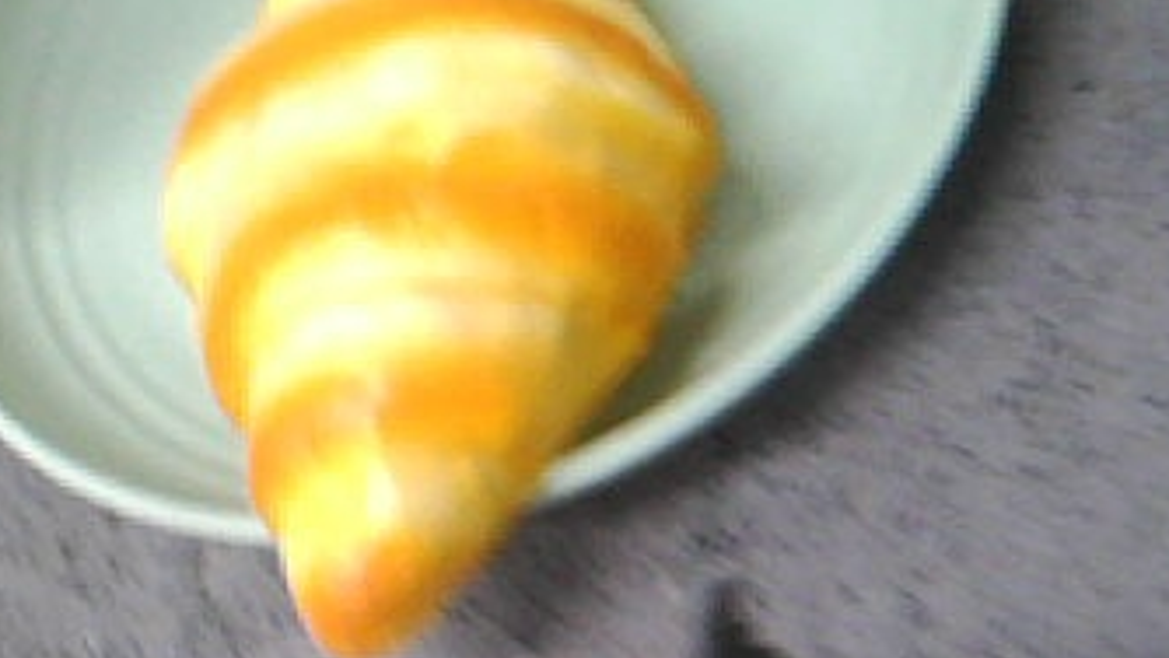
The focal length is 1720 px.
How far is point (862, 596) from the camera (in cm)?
24.4
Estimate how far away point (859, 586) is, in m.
0.24
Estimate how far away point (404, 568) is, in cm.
21.5
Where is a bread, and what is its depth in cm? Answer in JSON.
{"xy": [439, 183], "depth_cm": 22.4}
